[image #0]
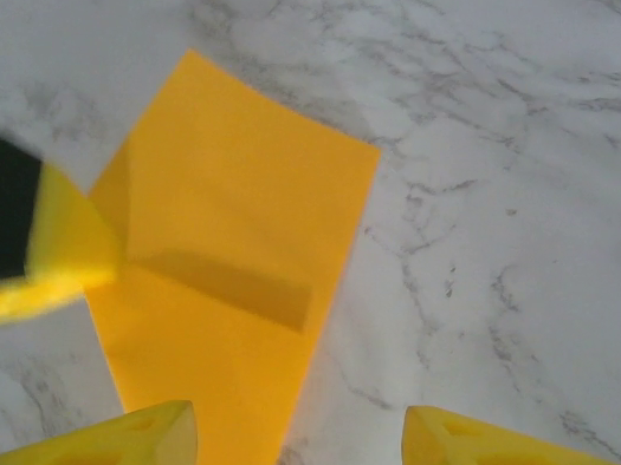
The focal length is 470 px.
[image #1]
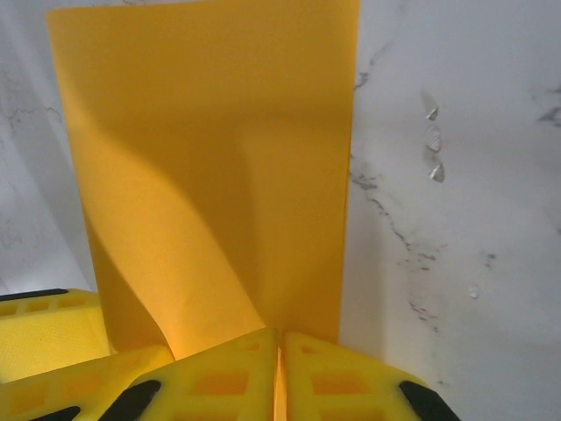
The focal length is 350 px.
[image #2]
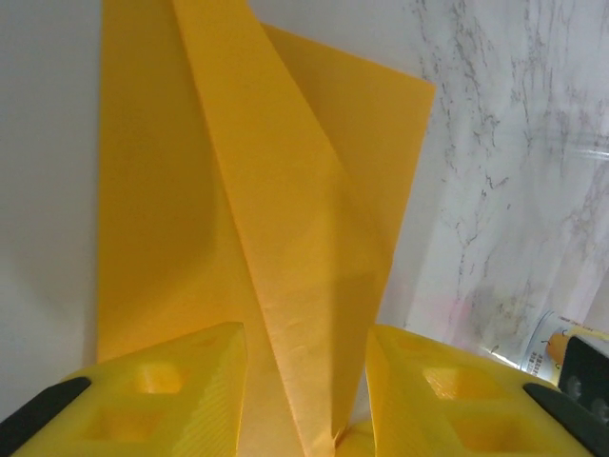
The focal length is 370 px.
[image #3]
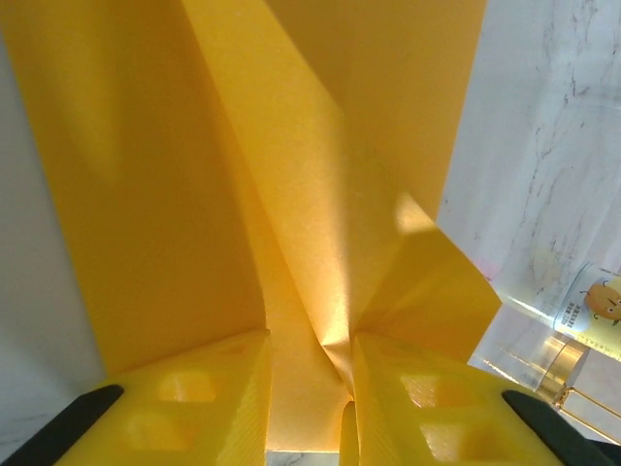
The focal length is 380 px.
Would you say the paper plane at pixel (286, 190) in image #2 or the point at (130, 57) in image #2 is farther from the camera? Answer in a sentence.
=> The farther one is the paper plane at pixel (286, 190) in image #2.
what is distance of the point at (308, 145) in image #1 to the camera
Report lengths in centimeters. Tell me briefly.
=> Close to 7.4 centimeters.
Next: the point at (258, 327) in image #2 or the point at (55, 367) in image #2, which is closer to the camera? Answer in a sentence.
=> The point at (55, 367) in image #2 is in front.
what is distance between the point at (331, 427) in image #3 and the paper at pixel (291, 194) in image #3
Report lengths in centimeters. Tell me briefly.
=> ~8.5 centimeters
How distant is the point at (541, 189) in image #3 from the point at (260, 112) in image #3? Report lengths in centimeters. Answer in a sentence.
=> It's about 17.2 centimeters.
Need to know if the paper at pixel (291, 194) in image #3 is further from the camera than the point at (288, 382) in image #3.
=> nope
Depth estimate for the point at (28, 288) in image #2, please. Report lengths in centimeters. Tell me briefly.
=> Somewhere near 6.4 centimeters.
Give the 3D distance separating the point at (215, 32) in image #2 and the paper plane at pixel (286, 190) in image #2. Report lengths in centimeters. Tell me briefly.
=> Best guess: 3.9 centimeters.
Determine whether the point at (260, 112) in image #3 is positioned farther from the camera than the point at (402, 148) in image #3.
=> nope
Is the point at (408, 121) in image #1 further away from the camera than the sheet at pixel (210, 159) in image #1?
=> nope
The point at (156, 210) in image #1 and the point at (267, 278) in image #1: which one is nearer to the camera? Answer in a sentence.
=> The nearer one is the point at (267, 278) in image #1.
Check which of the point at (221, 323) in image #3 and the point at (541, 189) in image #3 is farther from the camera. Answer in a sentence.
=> The point at (541, 189) in image #3, it's more distant.
